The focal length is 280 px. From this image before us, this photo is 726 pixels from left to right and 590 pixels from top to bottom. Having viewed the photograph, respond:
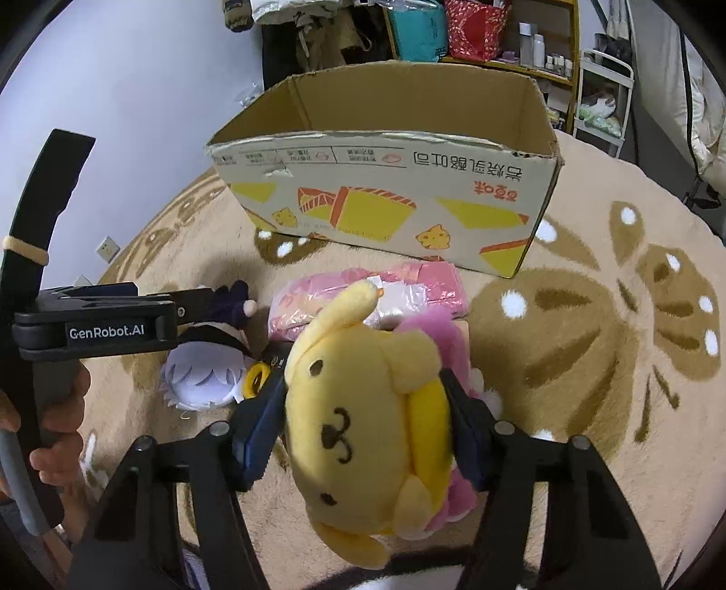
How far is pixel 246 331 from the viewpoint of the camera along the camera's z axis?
0.689ft

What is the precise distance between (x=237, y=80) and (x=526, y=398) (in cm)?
138.4

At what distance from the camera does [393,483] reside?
0.232 ft

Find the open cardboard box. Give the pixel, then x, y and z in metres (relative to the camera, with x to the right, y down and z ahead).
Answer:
[386,191], at (0.014, -0.066, 0.158)

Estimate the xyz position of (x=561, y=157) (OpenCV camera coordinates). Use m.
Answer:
(0.094, -0.068, 0.094)

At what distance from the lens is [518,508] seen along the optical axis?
1.66 inches

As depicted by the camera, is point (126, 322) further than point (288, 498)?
No

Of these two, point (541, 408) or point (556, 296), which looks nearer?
point (541, 408)

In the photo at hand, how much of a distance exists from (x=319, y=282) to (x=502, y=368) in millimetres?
135

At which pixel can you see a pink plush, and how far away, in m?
[453, 344], 0.137 m

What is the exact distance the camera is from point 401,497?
69mm

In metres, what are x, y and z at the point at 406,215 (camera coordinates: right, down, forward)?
(0.028, -0.055, 0.172)

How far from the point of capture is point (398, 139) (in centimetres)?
11.9

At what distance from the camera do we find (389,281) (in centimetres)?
18.5

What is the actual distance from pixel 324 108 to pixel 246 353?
0.259 meters

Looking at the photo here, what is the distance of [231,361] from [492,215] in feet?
0.583

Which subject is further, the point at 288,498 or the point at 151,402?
the point at 151,402

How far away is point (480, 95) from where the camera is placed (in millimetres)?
180

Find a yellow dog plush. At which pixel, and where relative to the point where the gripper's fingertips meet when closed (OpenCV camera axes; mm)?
(363, 408), offset (-1, -5, -51)

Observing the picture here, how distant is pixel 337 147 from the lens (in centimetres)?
13.7
